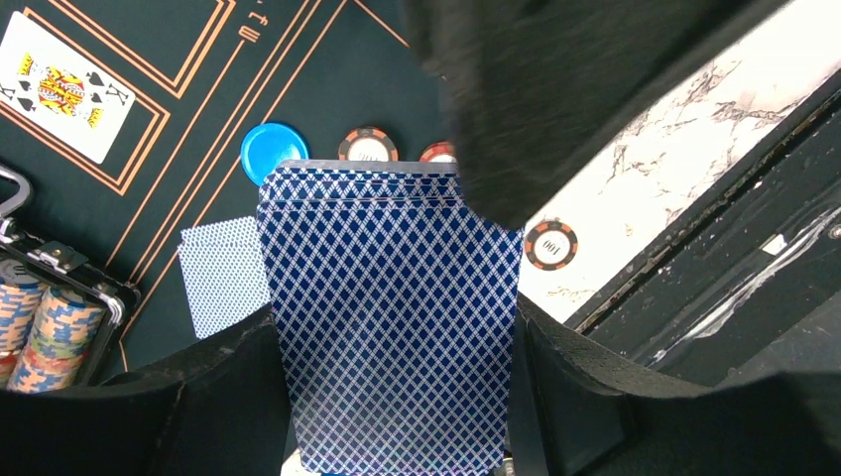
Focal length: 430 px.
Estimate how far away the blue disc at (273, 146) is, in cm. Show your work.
Physical span ≈ 4.8 cm
Edges: (242, 165), (298, 133)
Apparent span = sqrt((298 - 242)^2 + (165 - 133)^2) = 64 px
Depth = focal length * physical span / apparent span = 430 * 4.8 / 64 = 32.2 cm
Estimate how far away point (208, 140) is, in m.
0.313
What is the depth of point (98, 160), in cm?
31.9
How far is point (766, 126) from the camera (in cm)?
30.5
